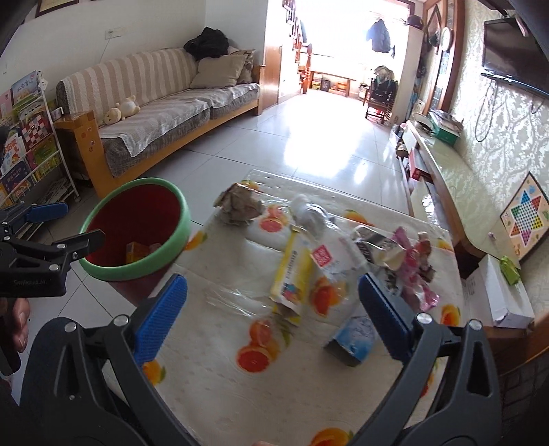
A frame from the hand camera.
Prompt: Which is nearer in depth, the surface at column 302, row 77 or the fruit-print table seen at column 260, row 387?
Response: the fruit-print table seen at column 260, row 387

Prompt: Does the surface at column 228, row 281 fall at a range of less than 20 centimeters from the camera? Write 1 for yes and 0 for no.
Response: 0

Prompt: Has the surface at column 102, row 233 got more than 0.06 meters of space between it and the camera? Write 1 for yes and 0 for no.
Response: 1

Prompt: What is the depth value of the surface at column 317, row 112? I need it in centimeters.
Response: 246.7 centimeters

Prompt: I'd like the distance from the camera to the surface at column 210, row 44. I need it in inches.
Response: 58.0 inches

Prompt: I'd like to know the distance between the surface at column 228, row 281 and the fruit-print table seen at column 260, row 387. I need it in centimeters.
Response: 15.6 centimeters

